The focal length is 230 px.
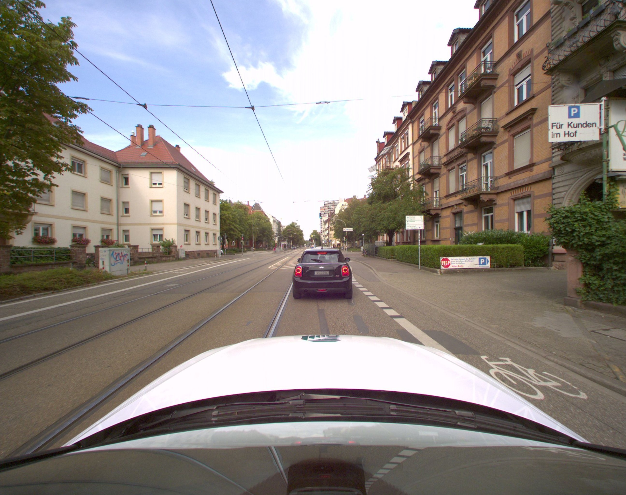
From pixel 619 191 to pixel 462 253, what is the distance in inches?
255

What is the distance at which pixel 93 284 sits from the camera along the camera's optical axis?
10101 millimetres

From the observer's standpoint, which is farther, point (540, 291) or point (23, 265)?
point (23, 265)

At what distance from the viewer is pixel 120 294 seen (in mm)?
7947

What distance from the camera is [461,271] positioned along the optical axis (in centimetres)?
1109

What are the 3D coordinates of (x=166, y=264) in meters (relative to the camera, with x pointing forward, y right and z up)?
(21.07, -13.58, -1.60)

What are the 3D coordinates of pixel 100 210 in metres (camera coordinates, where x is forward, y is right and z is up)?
(22.73, -21.06, 3.37)

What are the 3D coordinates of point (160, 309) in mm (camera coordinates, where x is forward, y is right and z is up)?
(6009, -4015, -1604)

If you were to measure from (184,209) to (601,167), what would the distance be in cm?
3089

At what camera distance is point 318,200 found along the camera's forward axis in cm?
3657

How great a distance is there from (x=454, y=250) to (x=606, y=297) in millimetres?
6658

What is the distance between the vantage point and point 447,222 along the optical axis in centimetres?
2021

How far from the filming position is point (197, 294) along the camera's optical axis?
7911mm

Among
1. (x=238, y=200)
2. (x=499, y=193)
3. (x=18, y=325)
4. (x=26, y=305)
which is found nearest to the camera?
(x=18, y=325)

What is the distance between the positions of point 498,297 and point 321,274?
4.91m

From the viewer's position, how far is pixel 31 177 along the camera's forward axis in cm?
835

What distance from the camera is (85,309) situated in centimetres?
599

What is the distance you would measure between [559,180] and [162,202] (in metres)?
31.3

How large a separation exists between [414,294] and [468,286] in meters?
2.59

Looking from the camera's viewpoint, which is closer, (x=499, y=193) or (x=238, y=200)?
(x=499, y=193)

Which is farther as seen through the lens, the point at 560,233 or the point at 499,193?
the point at 499,193

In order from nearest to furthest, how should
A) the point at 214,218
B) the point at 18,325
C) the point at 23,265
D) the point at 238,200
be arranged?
1. the point at 18,325
2. the point at 23,265
3. the point at 214,218
4. the point at 238,200

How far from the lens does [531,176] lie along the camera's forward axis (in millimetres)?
12538
